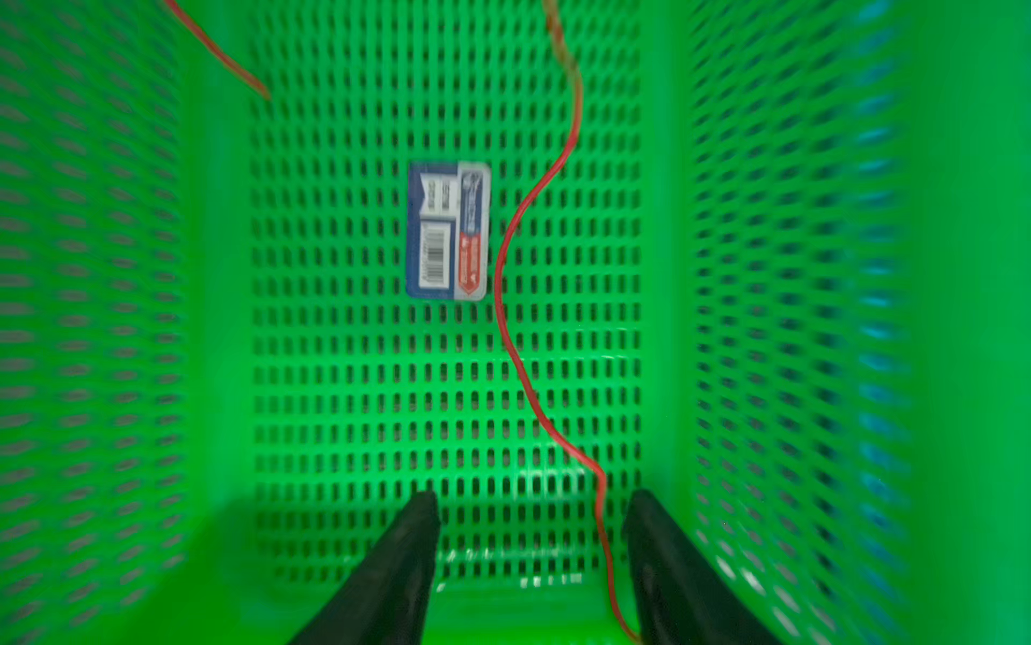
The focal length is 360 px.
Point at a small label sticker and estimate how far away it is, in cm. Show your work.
Location: (449, 189)
Edges: (408, 229), (488, 232)
Apparent size = sqrt((488 - 408)**2 + (232 - 229)**2) = 80 px
Physical size ~ 3.3 cm
Depth = focal length * physical size / apparent size = 360 * 3.3 / 80 = 14.8 cm
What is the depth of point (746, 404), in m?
0.121
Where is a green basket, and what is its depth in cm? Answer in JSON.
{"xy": [768, 294], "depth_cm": 11.3}
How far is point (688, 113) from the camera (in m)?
0.149
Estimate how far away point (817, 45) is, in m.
0.099
